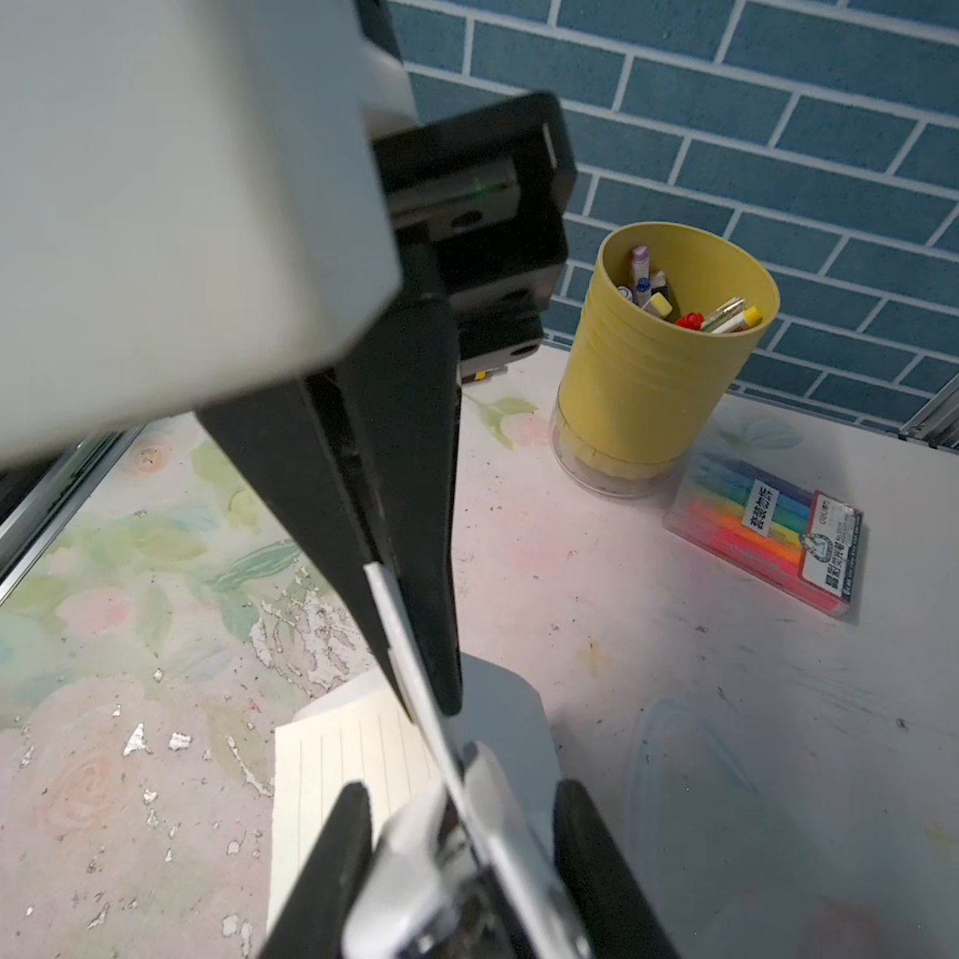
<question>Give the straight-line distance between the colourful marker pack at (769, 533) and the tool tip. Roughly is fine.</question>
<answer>43cm</answer>
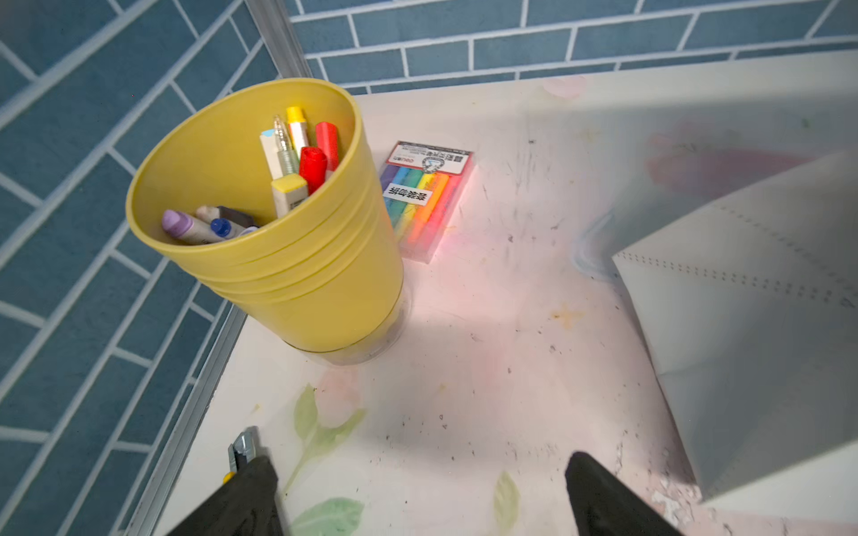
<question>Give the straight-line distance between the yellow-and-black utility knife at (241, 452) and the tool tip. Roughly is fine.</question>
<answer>21cm</answer>
